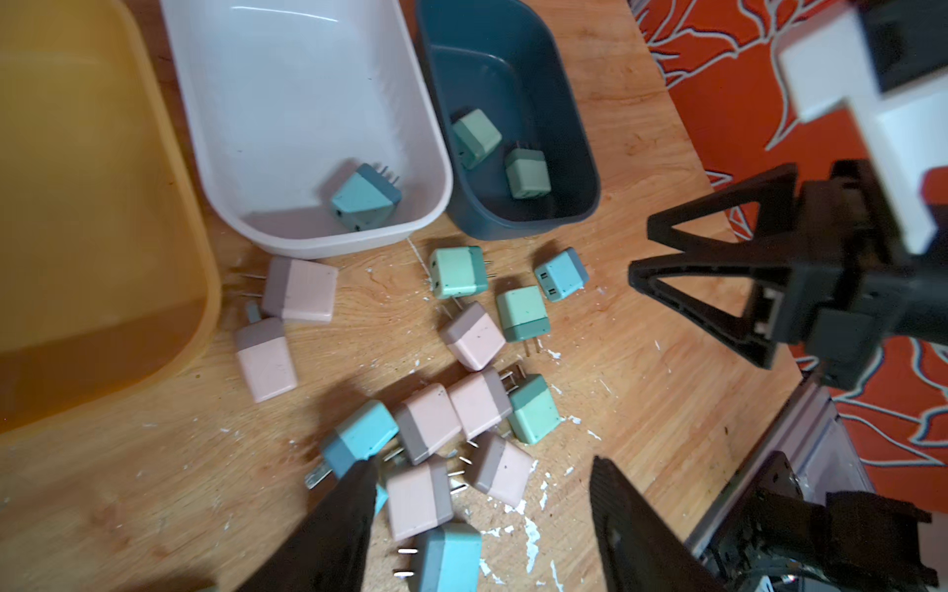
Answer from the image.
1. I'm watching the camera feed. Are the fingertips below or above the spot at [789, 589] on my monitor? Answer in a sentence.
The fingertips appear above the spot at [789, 589] in the photo.
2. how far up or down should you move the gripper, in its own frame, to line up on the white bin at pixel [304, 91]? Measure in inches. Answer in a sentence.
The up/down move of the end effector in its own frame that lines it up with the white bin at pixel [304, 91] is 3.9 inches up.
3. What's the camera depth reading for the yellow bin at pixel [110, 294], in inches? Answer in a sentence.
I'd estimate 8.3 inches.
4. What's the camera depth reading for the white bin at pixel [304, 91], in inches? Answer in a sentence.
I'd estimate 11.7 inches.
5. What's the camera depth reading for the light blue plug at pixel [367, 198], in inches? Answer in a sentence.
I'd estimate 10.7 inches.
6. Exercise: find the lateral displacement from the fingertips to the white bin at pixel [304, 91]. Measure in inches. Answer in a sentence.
It comes to 6.2 inches left.
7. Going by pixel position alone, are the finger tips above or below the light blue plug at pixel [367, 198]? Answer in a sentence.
The finger tips appear below the light blue plug at pixel [367, 198] in the shot.
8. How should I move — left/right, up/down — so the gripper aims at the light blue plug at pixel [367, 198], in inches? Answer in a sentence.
Move 3.6 inches left and 1.0 inches up to align with the light blue plug at pixel [367, 198].
